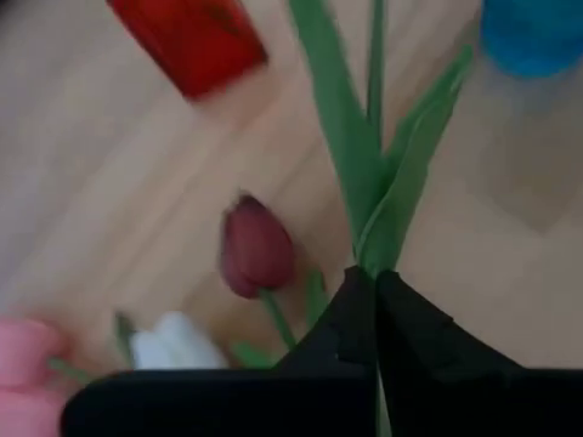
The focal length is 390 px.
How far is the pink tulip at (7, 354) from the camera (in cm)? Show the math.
Actual size ~ 3.4 cm
Endpoints: (5, 386), (10, 318)
Apparent size = sqrt((10 - 5)**2 + (386 - 318)**2) = 68 px
Distance = focal length * actual size / apparent size = 390 * 3.4 / 68 = 19.5 cm
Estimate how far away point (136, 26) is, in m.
0.175
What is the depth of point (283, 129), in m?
0.215
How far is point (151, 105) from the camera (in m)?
0.231
